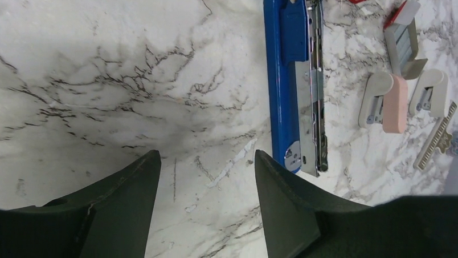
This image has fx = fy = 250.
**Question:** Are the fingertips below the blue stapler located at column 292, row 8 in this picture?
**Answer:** yes

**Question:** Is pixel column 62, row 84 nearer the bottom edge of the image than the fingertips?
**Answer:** no

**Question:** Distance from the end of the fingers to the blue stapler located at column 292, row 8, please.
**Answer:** 11.1 centimeters

